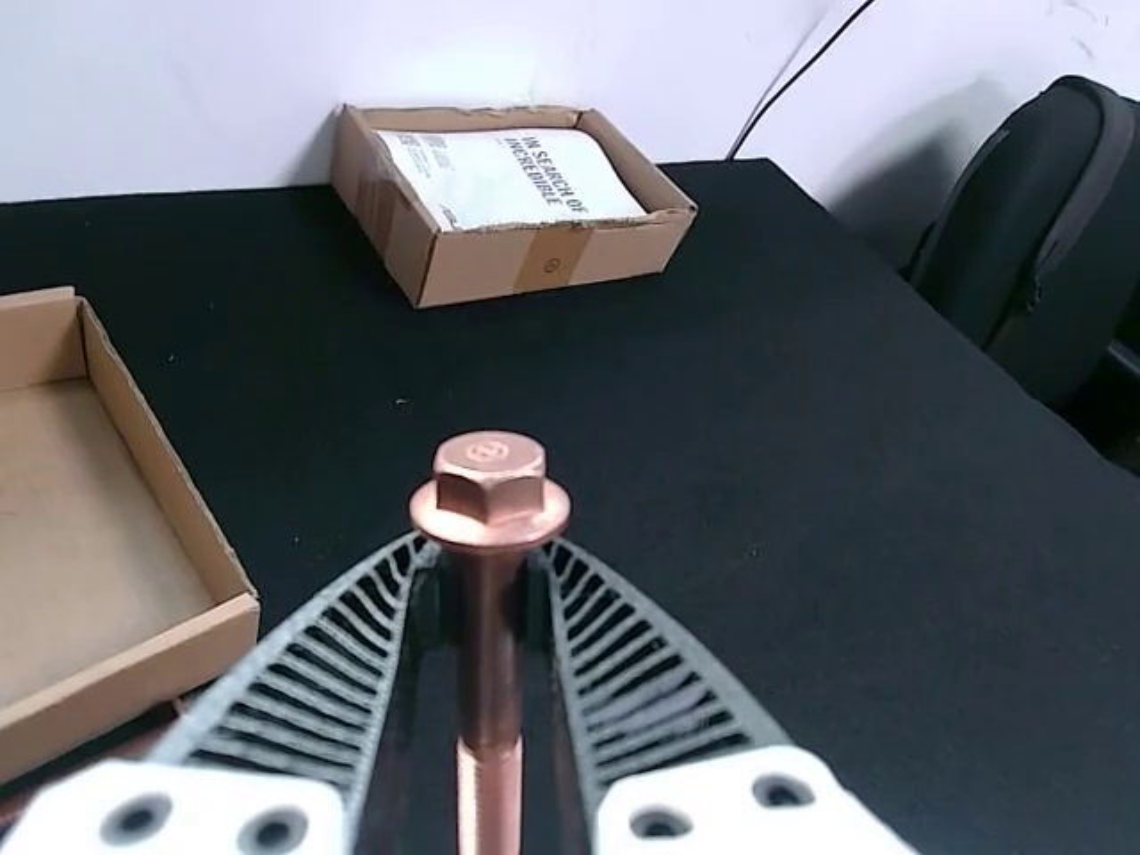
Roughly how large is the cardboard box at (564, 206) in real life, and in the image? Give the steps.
Actual size ~ 21.3 cm
Edges: (350, 206), (695, 206)
Size in pixels = 695 - 350 = 345 px
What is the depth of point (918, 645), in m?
0.404
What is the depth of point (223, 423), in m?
0.329
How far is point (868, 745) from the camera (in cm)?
35.1
